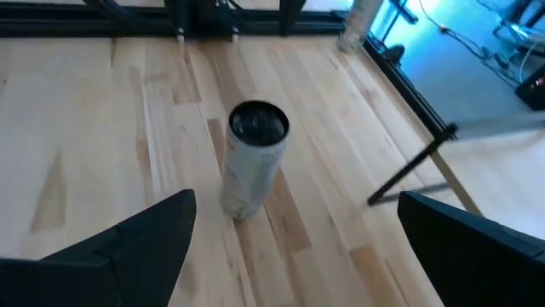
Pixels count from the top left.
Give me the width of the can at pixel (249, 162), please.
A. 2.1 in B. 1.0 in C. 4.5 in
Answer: A
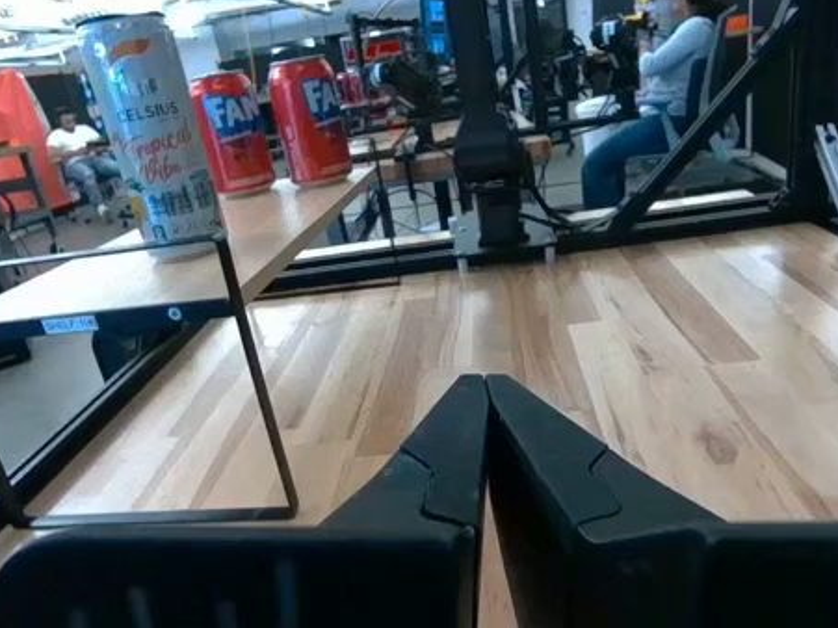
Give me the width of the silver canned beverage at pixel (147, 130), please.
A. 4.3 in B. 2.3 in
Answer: B
